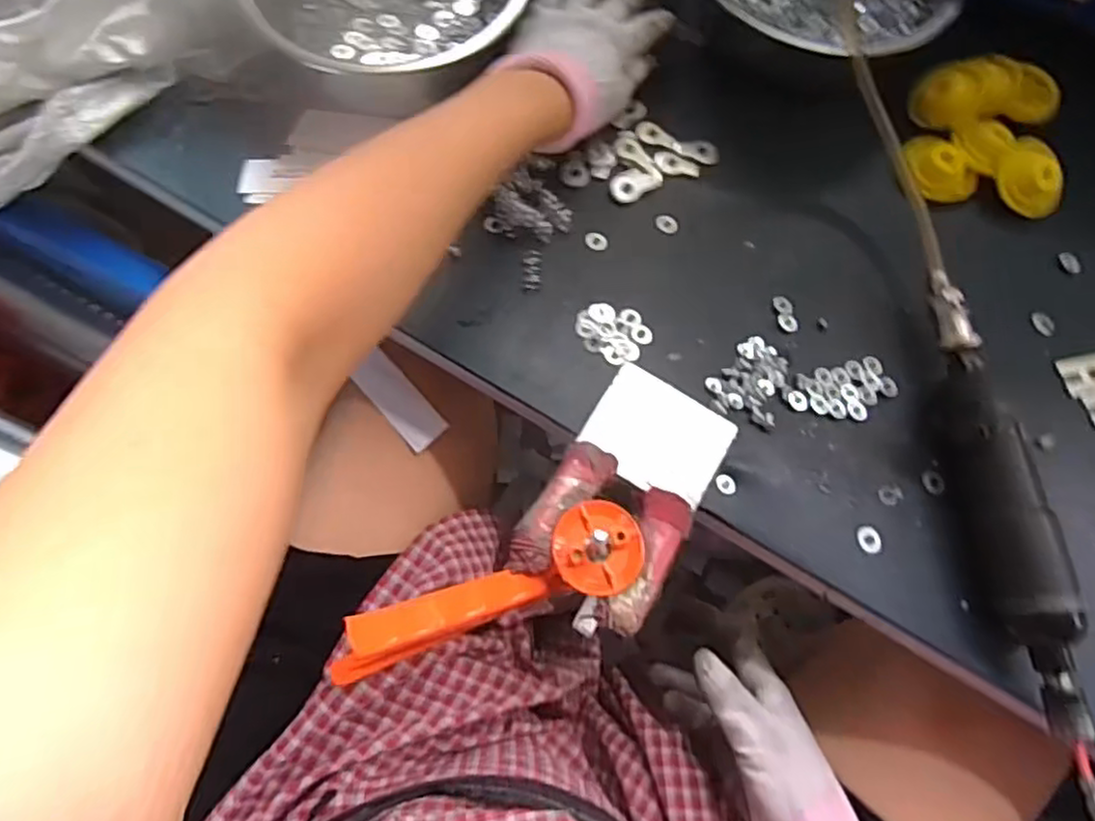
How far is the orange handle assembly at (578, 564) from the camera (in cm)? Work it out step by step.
Edges: (343, 635), (642, 535)
Physical size ≈ 14.6 cm
Apparent size = √((642 - 343)² + (635 - 535)²) = 315 px
Focal length ≈ 690 px
Depth = focal length × physical size / apparent size = 690 × 14.6 / 315 = 32.0 cm
